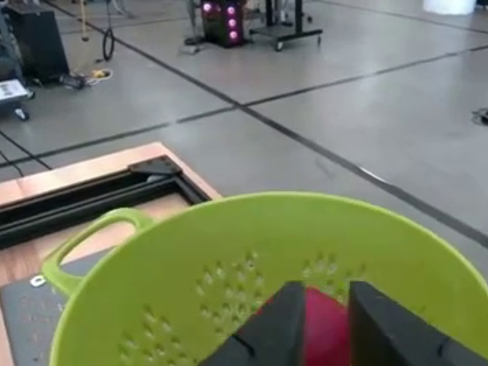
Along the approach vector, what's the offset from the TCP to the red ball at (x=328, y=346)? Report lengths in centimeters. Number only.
5.4
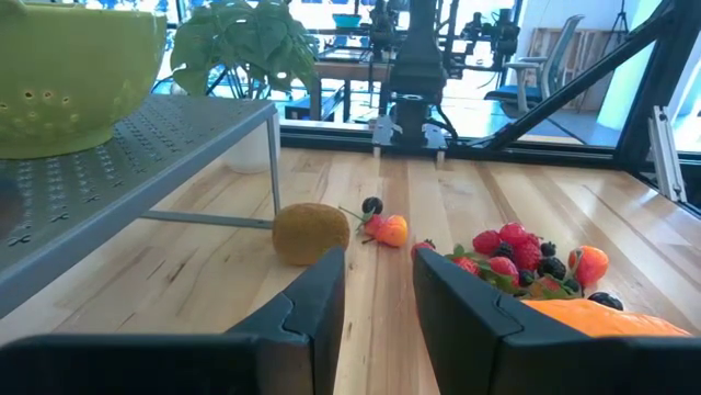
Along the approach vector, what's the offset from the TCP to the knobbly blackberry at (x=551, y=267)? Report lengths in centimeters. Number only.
18.3
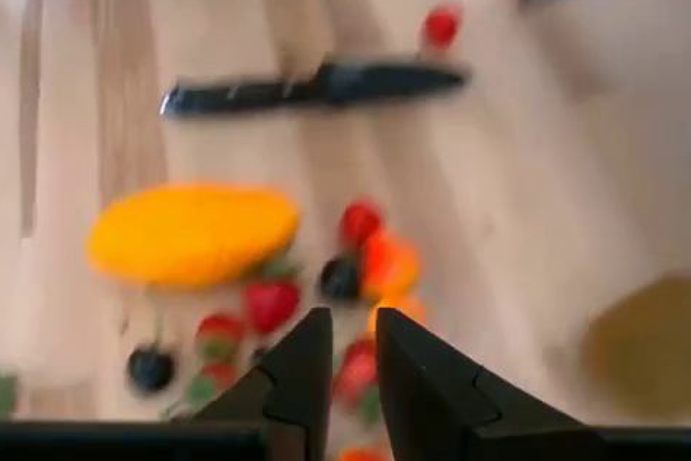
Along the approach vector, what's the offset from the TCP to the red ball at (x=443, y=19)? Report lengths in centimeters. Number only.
25.7
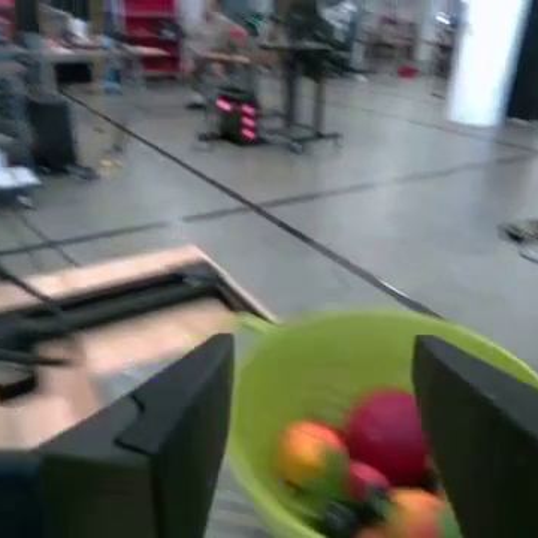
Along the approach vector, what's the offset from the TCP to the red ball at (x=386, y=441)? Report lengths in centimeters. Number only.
9.4
